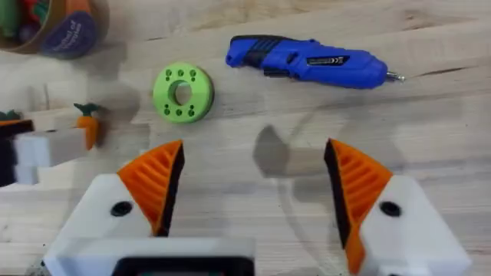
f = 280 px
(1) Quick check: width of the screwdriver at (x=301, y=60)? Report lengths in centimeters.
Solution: The screwdriver at (x=301, y=60): about 5 centimeters.
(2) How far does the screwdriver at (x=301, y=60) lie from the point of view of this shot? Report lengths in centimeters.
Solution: I'd say 35 centimeters.
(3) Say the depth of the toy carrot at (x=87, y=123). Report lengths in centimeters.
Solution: Its depth is about 43 centimeters.
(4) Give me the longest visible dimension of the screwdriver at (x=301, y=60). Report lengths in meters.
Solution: Roughly 0.22 meters at its longest.
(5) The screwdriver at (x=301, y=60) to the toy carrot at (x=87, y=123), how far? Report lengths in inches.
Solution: It comes to 13 inches.
